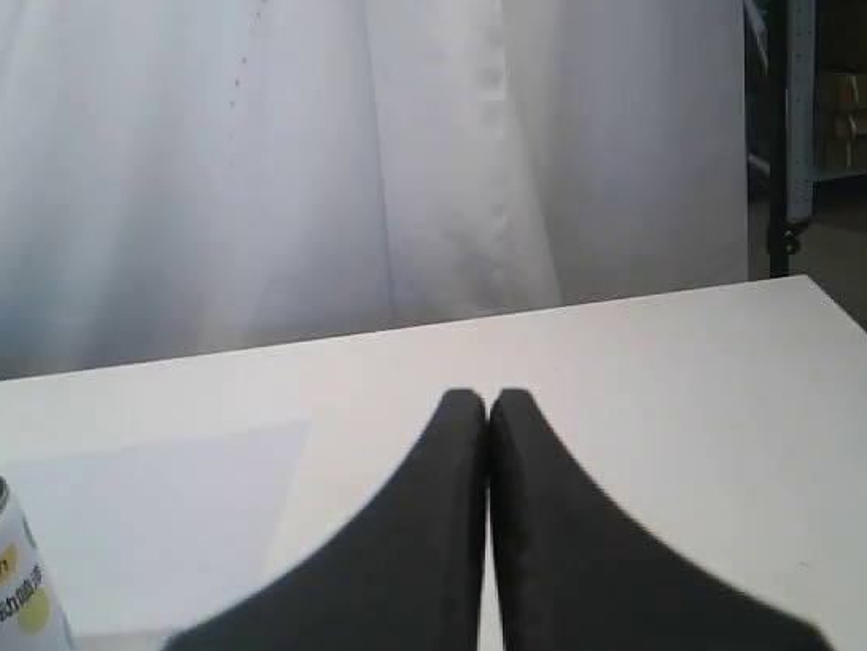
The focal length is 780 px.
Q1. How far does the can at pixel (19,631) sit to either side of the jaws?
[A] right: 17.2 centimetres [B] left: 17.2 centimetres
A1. B

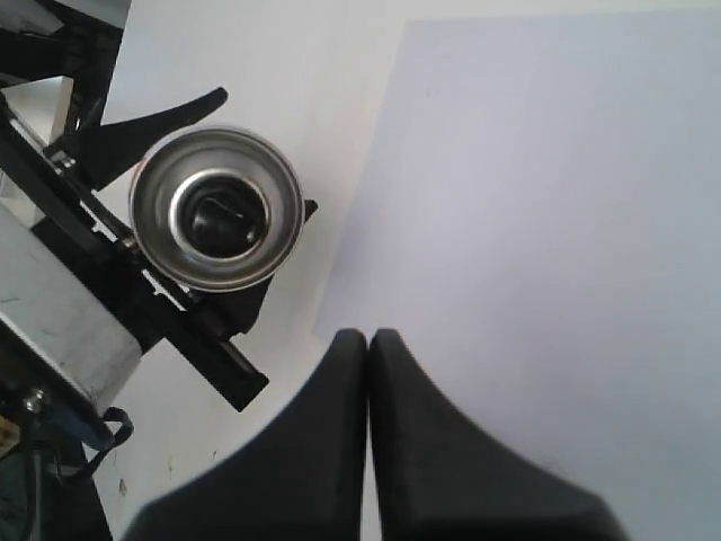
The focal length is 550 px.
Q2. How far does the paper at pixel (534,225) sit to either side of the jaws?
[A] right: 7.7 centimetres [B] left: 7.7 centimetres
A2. A

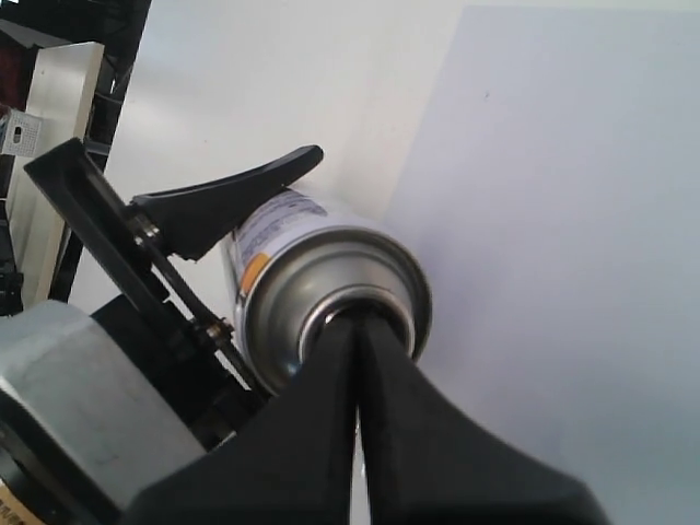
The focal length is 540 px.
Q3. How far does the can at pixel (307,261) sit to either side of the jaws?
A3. left: 1.2 centimetres

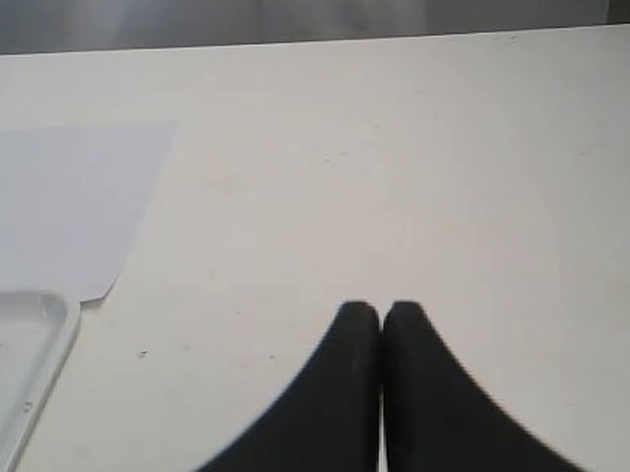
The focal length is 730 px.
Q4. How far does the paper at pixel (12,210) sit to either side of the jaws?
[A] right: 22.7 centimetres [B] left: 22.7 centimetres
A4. B

